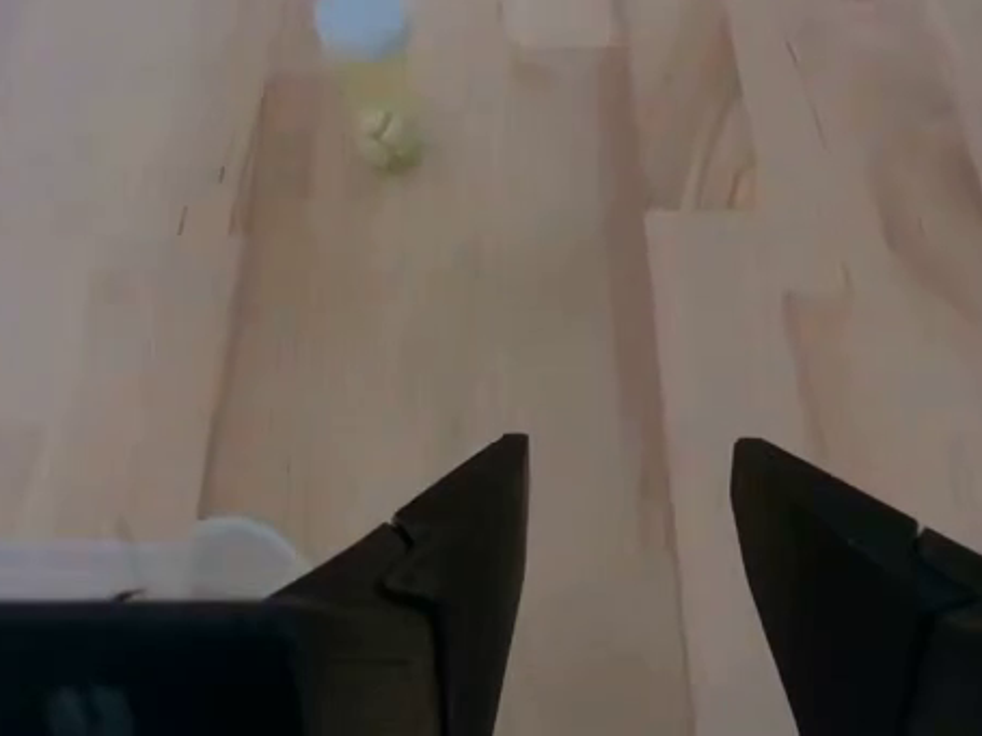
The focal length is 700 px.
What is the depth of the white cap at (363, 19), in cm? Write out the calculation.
Physical size ~ 2.6 cm
Edge pixels: (316, 19), (411, 19)
Size in pixels = 411 - 316 = 95 px
Distance = focal length * physical size / size in pixels = 700 * 2.6 / 95 = 19.2 cm
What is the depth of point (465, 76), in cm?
26.7
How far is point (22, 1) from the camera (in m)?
0.256
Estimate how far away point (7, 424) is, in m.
0.196
